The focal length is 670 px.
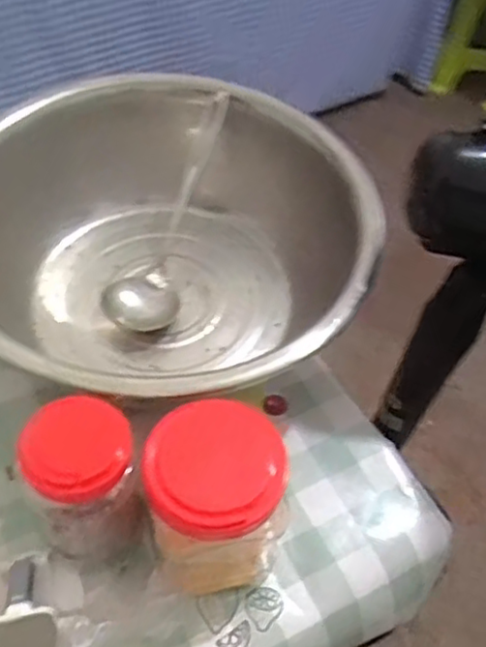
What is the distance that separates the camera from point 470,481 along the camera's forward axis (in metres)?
1.465

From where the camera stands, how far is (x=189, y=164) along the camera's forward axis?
0.838 m

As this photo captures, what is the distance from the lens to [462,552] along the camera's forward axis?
132.2 cm

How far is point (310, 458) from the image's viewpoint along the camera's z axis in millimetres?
691

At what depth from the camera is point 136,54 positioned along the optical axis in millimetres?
1981

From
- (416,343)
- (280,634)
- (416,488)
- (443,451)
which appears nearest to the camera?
(280,634)

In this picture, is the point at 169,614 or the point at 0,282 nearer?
the point at 169,614

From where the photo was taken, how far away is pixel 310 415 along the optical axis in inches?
28.48

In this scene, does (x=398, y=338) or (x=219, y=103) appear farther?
(x=398, y=338)

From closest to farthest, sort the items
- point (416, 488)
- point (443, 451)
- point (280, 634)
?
1. point (280, 634)
2. point (416, 488)
3. point (443, 451)

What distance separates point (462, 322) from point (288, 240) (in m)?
0.232

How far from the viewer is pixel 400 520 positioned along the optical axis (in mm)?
658

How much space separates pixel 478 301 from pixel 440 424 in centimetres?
86.8

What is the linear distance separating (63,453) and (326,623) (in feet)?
0.973

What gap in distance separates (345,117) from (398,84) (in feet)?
1.325

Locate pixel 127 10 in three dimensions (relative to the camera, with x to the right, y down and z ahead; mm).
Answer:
(-322, -868, 1900)

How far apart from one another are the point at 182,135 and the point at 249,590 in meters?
0.523

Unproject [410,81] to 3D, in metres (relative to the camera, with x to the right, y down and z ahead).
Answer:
(0.573, -0.828, 2.350)

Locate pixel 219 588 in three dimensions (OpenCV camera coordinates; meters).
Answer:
(-0.022, 0.246, 0.605)

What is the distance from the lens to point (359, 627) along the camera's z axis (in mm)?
619

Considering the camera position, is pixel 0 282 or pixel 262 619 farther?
pixel 0 282

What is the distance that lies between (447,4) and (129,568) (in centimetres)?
178.0

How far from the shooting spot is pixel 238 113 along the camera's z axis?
83.9 centimetres
